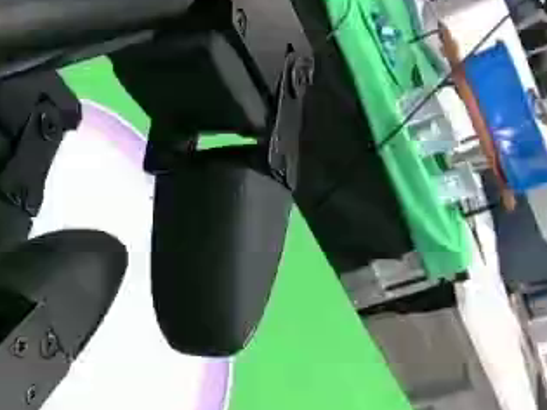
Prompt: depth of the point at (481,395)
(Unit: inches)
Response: 48.7 inches.

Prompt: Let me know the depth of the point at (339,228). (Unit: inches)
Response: 42.3 inches.

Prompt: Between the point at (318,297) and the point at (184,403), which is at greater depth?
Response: The point at (318,297).

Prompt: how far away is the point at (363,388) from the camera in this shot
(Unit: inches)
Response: 27.1 inches.

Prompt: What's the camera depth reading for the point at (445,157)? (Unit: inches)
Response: 43.3 inches.

